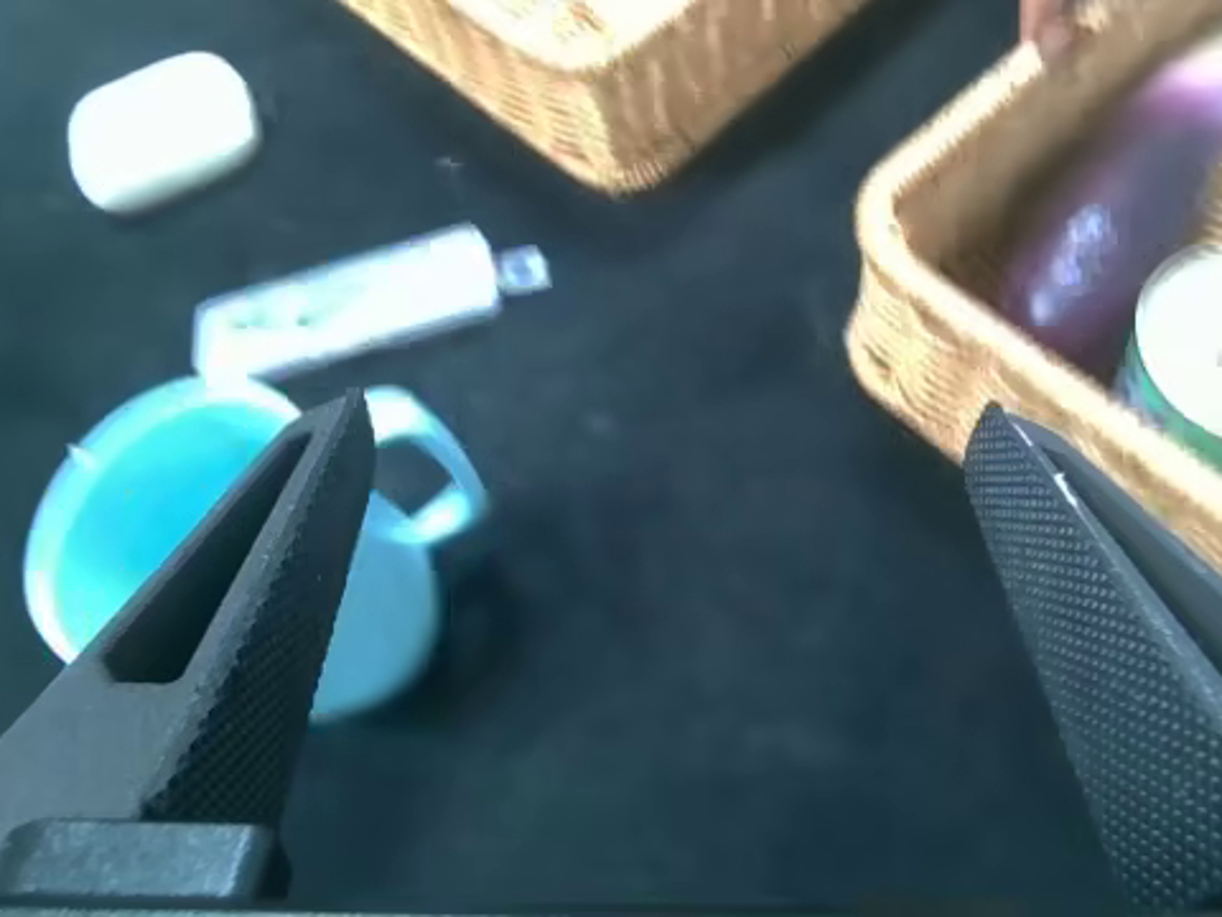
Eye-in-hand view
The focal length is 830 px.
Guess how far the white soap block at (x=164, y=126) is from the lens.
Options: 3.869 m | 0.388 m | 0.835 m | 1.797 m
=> 0.388 m
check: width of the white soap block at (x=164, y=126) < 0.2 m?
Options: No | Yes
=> Yes
